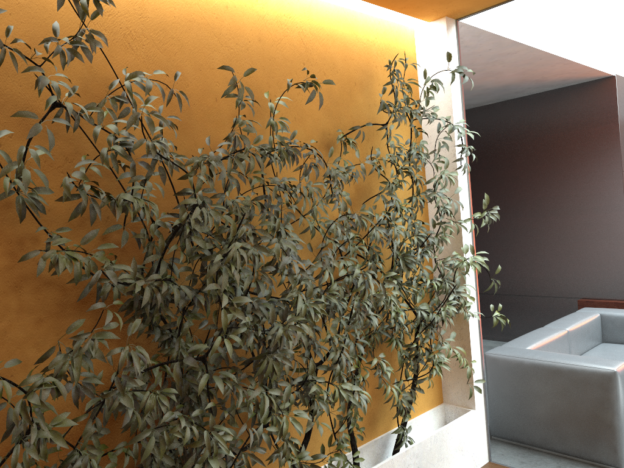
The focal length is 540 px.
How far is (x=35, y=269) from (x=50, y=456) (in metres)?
0.70

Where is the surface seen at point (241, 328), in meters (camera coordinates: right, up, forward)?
(-0.26, -0.35, 2.03)

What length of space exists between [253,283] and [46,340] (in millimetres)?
858

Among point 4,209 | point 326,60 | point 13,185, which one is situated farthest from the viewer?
point 326,60

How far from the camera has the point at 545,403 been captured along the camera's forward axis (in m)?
3.70

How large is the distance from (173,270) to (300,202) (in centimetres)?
99

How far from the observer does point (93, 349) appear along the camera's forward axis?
5.58 feet

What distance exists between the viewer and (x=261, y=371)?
6.74 feet

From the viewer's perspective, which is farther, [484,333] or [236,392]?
[484,333]

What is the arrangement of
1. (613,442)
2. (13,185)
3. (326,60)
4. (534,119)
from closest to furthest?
(13,185)
(326,60)
(613,442)
(534,119)

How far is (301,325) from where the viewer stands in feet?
7.60

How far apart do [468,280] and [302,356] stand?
157 centimetres

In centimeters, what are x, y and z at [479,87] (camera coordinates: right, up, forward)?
(177, 155, 573)

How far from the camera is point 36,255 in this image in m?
1.70

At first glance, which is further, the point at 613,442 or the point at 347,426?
the point at 613,442

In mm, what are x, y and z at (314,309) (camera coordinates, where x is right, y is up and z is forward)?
(9, -320, 2283)

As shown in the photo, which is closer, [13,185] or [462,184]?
[13,185]

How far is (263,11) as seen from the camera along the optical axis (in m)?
2.80

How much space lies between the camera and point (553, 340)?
14.2ft

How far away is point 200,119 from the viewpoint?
2521 millimetres

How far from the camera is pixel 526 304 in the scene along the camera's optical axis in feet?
21.7

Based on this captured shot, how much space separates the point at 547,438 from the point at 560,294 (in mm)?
2961

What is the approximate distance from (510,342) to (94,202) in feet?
11.3
